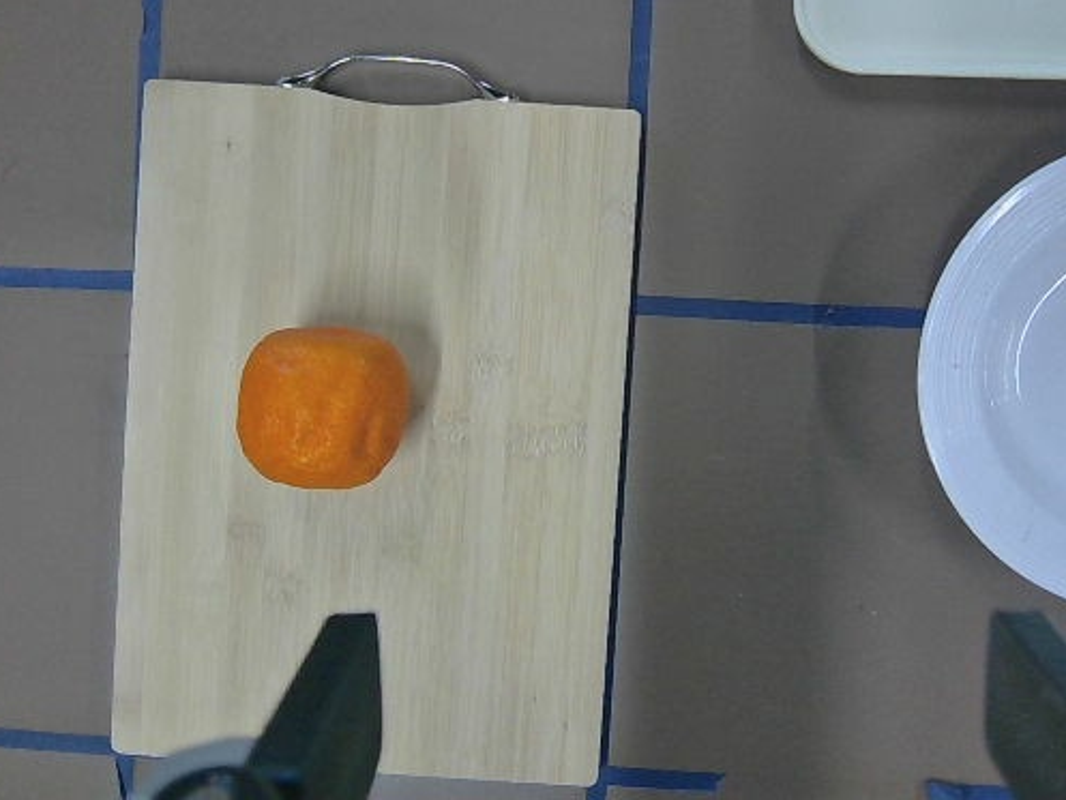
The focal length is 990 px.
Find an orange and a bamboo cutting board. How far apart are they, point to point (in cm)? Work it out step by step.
Orange: at (322, 412), depth ≈ 42.0 cm
Bamboo cutting board: at (462, 230), depth ≈ 48.8 cm
Offset across the image ≈ 9.5 cm
Depth offset = 48.8 − 42.0 = 6.8 cm
Distance = √(offset across the image² + depth offset²) = √(9.5² + 6.8²) = 11.7 cm
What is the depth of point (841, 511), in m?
0.496
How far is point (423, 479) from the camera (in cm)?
49.1
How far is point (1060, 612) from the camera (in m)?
0.498
